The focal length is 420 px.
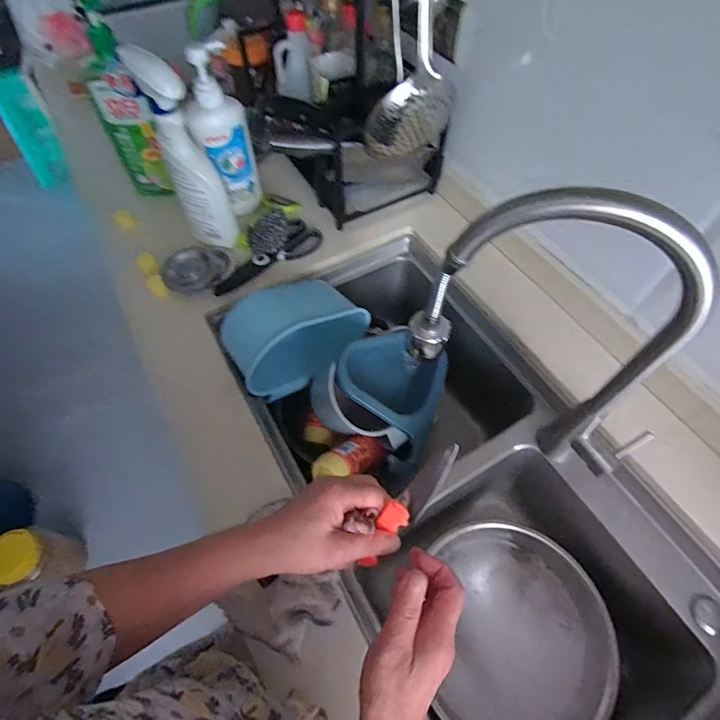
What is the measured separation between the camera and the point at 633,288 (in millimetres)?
562

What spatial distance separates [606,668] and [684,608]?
0.118 meters

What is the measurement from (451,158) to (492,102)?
0.329 feet

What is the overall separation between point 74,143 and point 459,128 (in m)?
1.112

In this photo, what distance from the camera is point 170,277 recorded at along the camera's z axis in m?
0.639

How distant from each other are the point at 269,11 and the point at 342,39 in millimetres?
324

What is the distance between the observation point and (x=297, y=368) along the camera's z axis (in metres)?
0.639

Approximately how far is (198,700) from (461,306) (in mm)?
570

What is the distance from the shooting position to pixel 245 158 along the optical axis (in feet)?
2.223

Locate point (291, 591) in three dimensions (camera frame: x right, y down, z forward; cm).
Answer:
(-6.9, 23.3, 42.0)

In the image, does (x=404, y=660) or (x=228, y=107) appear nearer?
(x=404, y=660)

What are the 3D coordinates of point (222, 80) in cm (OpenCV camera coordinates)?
(-28.5, -58.3, 87.2)

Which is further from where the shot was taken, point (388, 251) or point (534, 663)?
point (388, 251)

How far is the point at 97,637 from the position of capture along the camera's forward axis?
29.0 cm

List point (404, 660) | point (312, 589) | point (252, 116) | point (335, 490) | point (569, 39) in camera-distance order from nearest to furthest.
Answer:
point (404, 660) → point (335, 490) → point (312, 589) → point (569, 39) → point (252, 116)

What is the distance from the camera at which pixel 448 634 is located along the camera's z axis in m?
0.320

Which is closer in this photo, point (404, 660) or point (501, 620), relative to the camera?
point (404, 660)

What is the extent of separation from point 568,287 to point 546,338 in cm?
8.7

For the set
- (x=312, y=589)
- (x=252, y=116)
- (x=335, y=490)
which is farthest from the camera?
(x=252, y=116)

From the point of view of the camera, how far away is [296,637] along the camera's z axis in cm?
40.7

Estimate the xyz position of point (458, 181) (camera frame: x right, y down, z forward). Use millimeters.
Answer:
(176, -320, 748)

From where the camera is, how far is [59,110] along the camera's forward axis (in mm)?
1098

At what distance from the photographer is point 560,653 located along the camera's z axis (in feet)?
1.825
